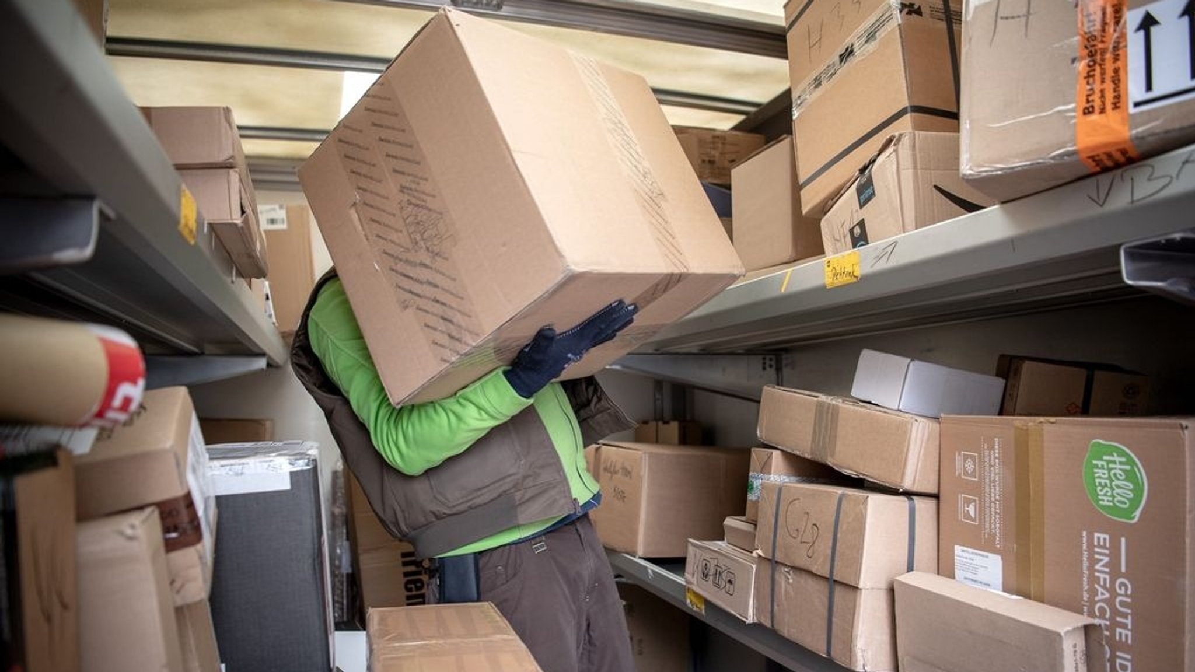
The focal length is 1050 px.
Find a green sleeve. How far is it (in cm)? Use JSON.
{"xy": [405, 422], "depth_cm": 181.2}
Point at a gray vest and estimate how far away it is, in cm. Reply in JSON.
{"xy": [467, 476], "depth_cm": 193.8}
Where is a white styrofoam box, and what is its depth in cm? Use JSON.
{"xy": [924, 387], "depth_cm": 178.2}
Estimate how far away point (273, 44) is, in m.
2.251
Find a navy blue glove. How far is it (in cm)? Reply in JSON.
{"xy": [565, 348], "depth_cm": 167.2}
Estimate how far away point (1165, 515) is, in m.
1.356
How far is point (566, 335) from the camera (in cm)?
168.0
